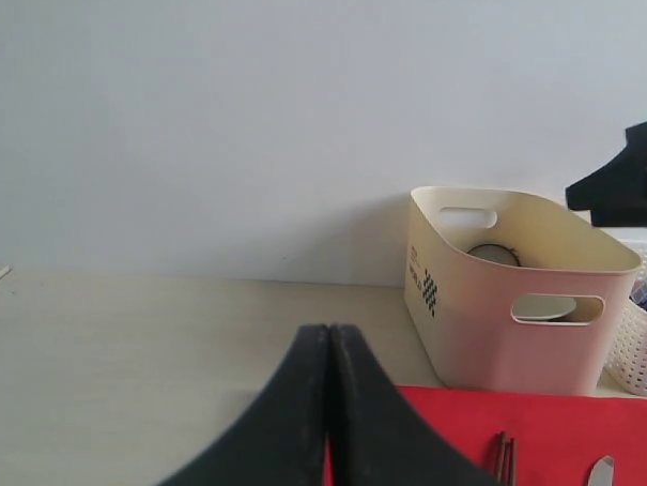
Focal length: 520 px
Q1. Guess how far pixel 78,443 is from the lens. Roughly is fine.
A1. It's about 42 cm away.

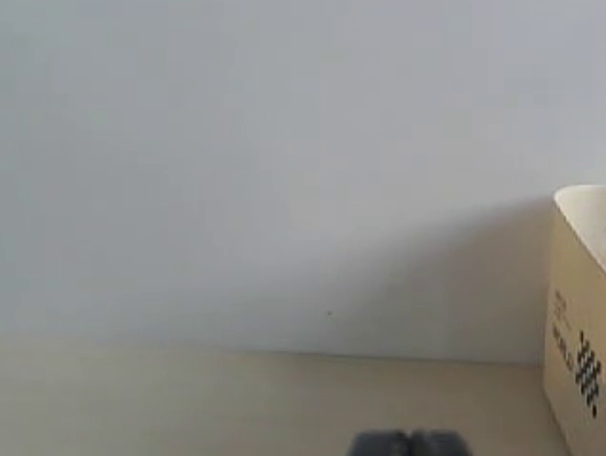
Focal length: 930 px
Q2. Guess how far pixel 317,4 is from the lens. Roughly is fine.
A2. It's about 60 cm away.

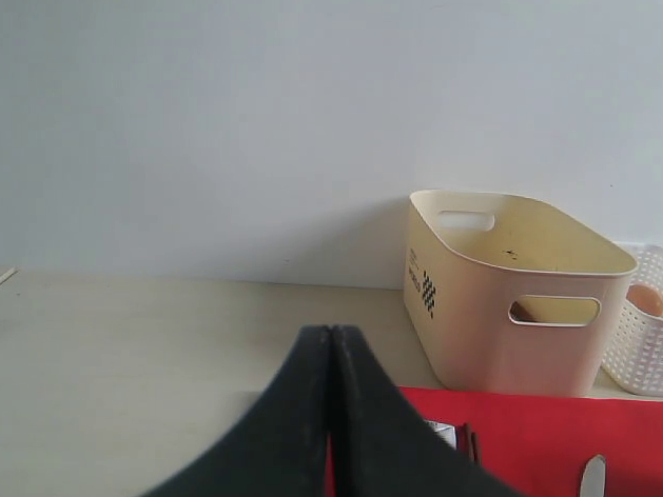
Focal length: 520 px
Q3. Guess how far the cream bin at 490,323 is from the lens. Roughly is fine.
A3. It's about 45 cm away.

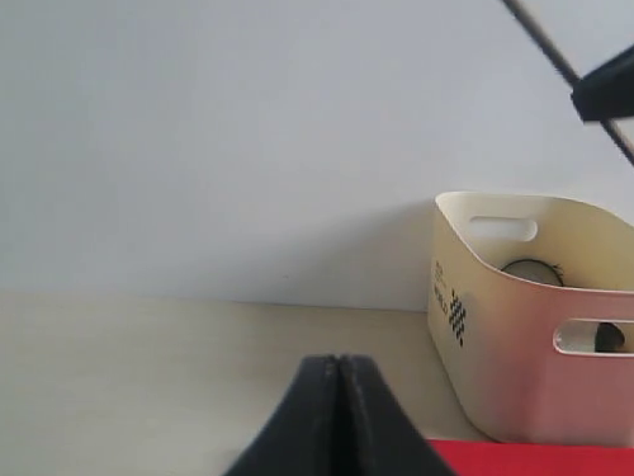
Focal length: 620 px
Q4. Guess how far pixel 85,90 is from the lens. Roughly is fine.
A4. It's about 60 cm away.

